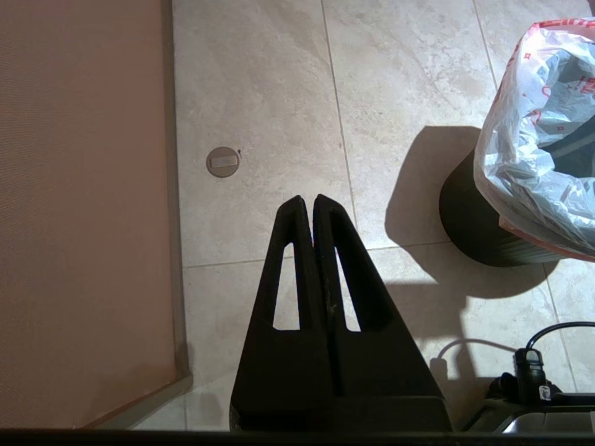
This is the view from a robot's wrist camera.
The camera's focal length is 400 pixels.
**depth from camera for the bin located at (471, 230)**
roughly 636 millimetres

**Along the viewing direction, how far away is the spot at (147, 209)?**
roughly 531 millimetres

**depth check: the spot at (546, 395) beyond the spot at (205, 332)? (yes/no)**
no

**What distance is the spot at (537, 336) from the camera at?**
roughly 660 millimetres

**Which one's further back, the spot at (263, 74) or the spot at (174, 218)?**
the spot at (263, 74)

